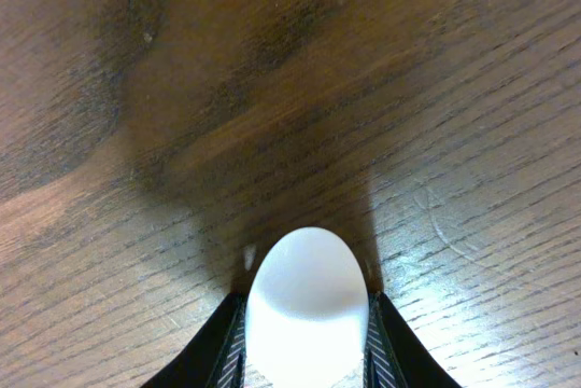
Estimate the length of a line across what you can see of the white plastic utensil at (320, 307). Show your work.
True size ~ 3.1 cm
Edges: (246, 307), (367, 307)
Size in the image = 367 - 246 = 121 px
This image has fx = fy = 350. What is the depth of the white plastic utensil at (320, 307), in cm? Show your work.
Distance = focal length * true size / size in the image = 350 * 3.1 / 121 = 9.0 cm
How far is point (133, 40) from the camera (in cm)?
6.9
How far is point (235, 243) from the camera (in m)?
0.089
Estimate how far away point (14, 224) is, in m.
0.088
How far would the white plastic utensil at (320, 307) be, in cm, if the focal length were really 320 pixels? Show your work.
Distance = focal length * true size / size in the image = 320 * 3.1 / 121 = 8.2 cm
